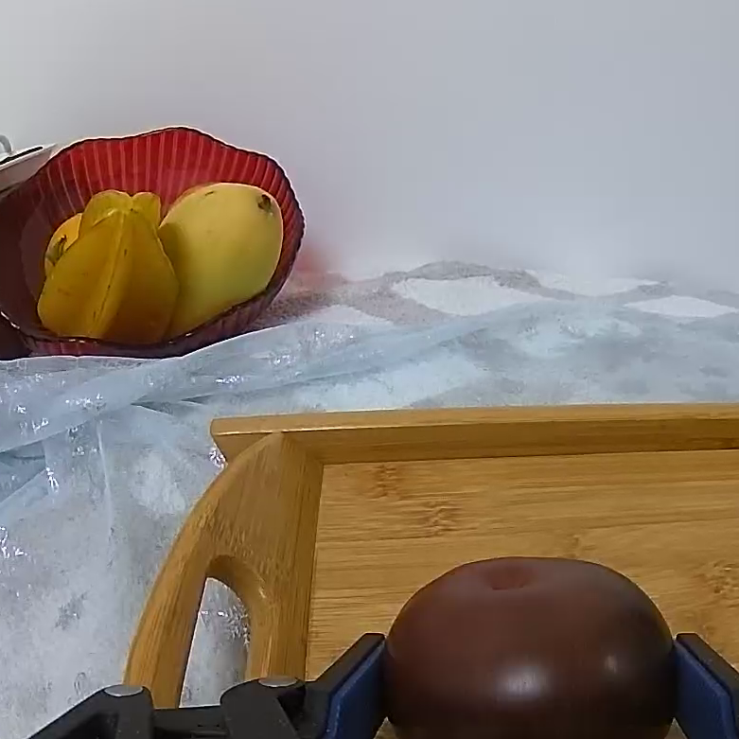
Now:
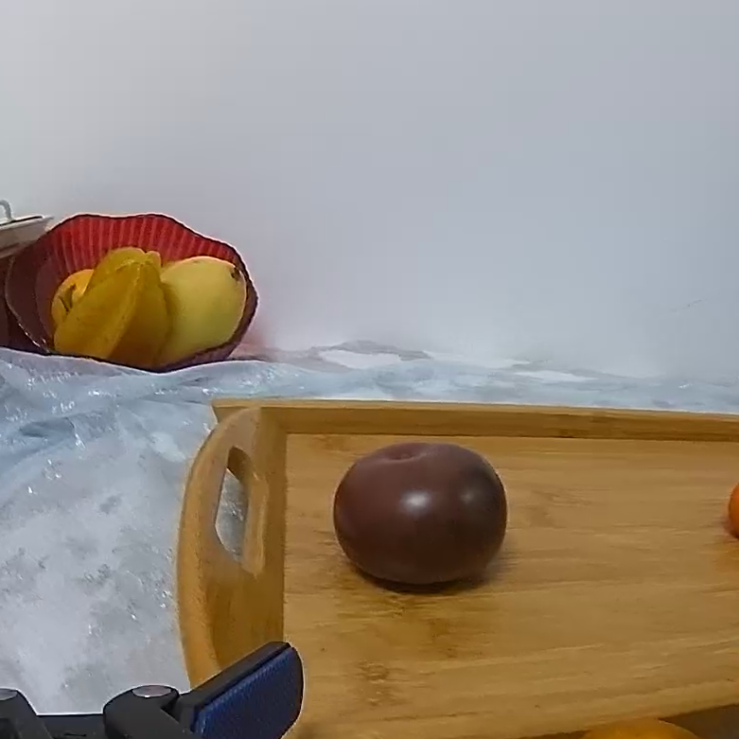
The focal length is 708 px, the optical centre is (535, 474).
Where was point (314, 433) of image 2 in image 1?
[363, 463]
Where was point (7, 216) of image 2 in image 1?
[4, 152]
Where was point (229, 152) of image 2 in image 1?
[265, 42]
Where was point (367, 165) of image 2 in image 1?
[443, 44]
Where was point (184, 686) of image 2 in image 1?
out of view
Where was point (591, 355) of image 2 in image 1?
[732, 271]
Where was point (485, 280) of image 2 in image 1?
[601, 181]
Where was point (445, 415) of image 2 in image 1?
[555, 428]
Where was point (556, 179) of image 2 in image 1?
[686, 56]
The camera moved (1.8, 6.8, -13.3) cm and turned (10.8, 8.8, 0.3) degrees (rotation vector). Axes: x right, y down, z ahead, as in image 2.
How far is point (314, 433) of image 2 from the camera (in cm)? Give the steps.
Match in image 1: (363, 463)
Lens distortion: too large to triangulate
Depth by eye ≈ 38.3 cm
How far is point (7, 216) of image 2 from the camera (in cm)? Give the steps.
Match in image 1: (4, 152)
Lens distortion: too large to triangulate
Depth by eye ≈ 53.6 cm
